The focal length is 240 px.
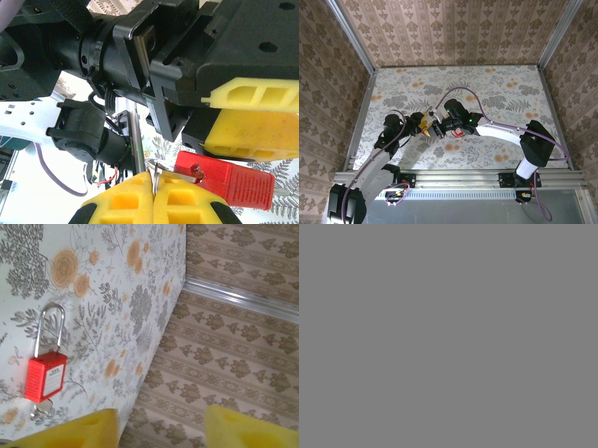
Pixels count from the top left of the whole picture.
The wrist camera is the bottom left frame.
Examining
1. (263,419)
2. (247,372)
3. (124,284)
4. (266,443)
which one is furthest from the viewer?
(247,372)

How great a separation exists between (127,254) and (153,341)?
1.314 ft

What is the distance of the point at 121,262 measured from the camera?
1.234ft

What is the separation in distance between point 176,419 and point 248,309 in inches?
19.22

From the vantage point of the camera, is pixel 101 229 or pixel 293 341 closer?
pixel 101 229

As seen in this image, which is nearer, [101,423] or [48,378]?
[101,423]

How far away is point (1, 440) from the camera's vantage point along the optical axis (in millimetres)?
251

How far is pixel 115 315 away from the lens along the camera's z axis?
0.420m

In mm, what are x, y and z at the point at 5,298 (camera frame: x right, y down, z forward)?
(-118, -31, 200)

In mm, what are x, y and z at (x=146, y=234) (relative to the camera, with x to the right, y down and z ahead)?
(-5, -182, 429)

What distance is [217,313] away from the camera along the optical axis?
0.926 meters

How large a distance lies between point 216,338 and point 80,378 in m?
0.631

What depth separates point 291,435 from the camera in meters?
0.066

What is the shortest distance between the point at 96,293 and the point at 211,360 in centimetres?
62.5

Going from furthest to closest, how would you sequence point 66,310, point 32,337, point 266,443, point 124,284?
1. point 124,284
2. point 66,310
3. point 32,337
4. point 266,443

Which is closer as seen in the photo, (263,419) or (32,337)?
(32,337)

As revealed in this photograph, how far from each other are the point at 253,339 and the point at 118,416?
0.548 metres

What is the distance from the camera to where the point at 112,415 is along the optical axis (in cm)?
8.6

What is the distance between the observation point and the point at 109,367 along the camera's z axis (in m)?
0.476

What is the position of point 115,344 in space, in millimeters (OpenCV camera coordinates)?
(-65, 16, 461)

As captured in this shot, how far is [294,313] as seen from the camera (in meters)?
0.863

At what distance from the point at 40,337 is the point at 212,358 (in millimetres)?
707

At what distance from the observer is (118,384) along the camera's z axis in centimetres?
56.5
